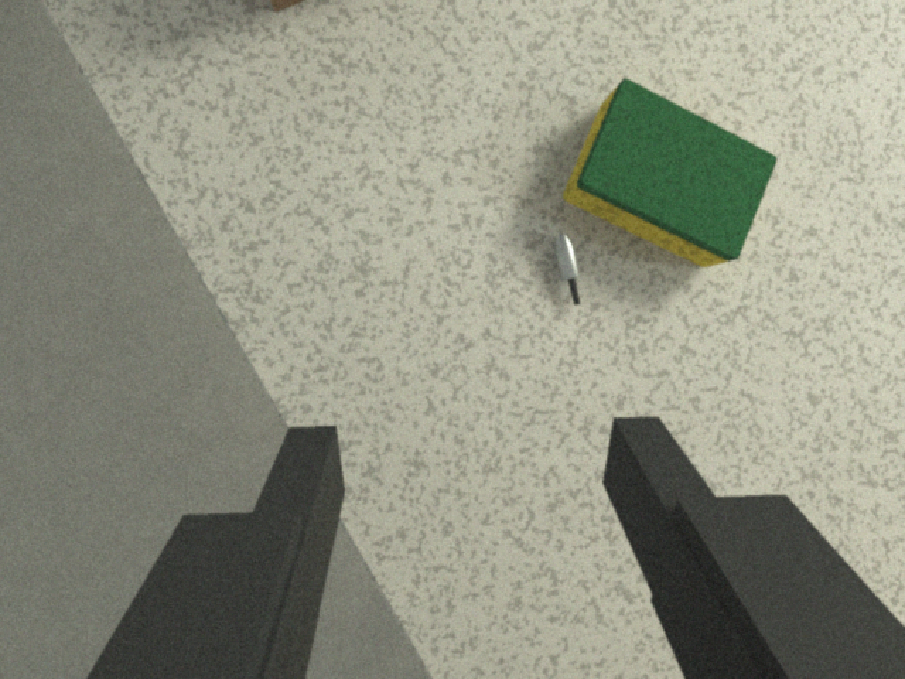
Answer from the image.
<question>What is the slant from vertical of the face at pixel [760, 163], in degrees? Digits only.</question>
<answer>90</answer>
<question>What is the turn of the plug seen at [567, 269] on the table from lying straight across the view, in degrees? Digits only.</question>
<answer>76</answer>
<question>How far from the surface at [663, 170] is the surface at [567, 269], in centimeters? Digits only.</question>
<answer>7</answer>
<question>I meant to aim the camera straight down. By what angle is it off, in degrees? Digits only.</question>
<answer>7</answer>
